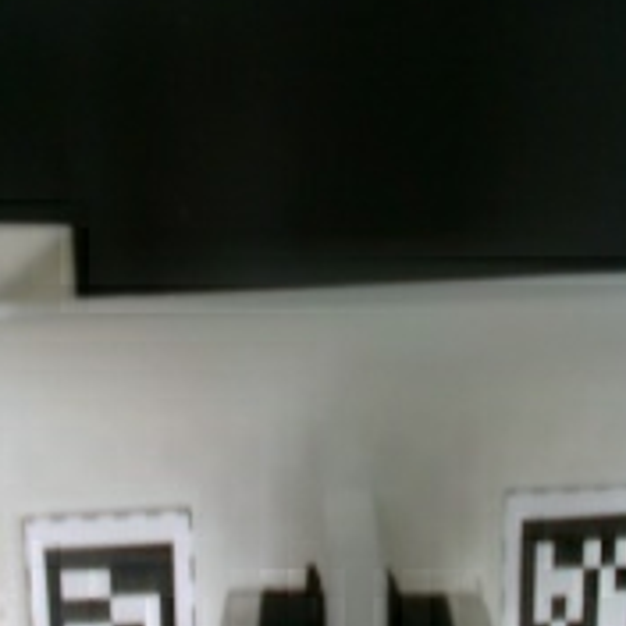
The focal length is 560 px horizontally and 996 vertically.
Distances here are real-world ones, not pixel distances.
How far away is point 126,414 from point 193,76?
8.0cm

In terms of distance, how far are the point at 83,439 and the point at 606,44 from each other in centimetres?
13.9

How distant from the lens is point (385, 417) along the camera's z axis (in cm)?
8.2

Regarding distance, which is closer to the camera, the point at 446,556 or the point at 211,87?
the point at 446,556

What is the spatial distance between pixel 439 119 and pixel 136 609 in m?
0.105

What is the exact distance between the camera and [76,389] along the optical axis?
0.265ft

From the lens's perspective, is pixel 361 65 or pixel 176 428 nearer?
pixel 176 428

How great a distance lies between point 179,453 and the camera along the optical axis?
0.269 feet

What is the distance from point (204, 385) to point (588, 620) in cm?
6.2

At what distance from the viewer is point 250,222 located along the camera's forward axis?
0.507ft

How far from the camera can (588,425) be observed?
0.083 meters

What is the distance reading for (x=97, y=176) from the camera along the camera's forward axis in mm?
152

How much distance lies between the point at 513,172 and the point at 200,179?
0.085 m

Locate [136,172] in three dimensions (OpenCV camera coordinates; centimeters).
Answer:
(-4.7, -2.1, 15.2)

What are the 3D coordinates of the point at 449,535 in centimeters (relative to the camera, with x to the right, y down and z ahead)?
(2.1, 1.9, 8.4)

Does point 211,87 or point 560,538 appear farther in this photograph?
point 211,87

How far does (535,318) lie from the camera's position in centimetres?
8.2

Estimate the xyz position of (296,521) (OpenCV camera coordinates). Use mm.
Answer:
(-2, 17, 83)

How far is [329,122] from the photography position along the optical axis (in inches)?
5.94

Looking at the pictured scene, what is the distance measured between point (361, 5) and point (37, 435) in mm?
100

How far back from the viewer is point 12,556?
0.270 feet
